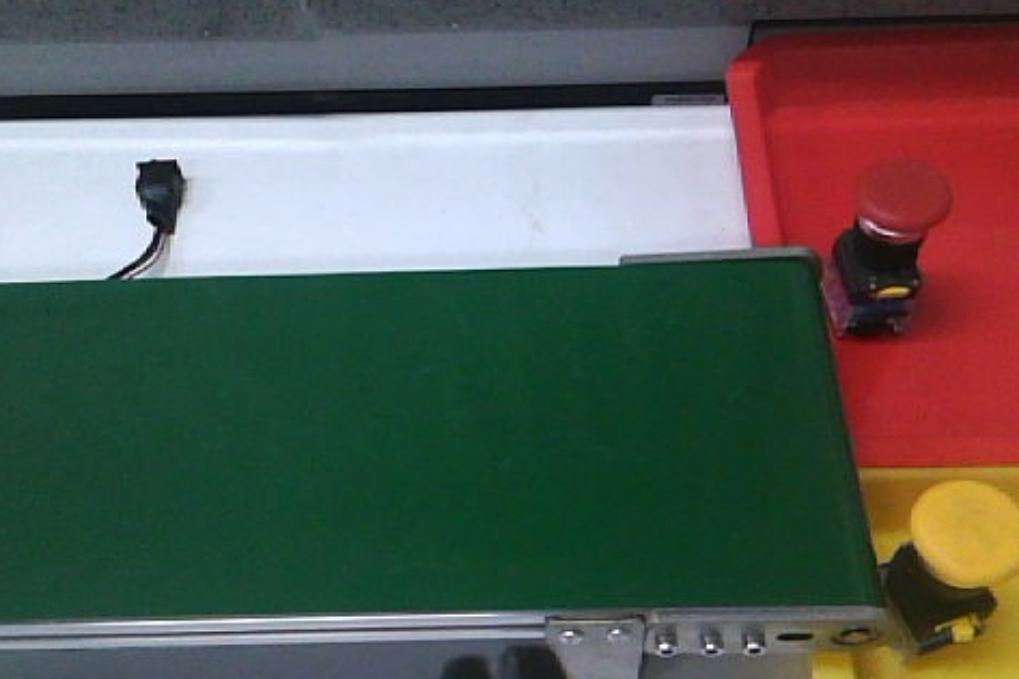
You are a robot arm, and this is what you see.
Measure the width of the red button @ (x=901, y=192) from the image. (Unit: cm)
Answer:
3.5 cm, roughly.
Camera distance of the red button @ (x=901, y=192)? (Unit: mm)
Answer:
Depth: 423 mm.
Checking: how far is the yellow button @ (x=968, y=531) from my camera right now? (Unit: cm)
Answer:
It's roughly 34.5 cm from the lens.
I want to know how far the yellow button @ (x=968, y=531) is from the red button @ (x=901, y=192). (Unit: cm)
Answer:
I get 15.0 cm.
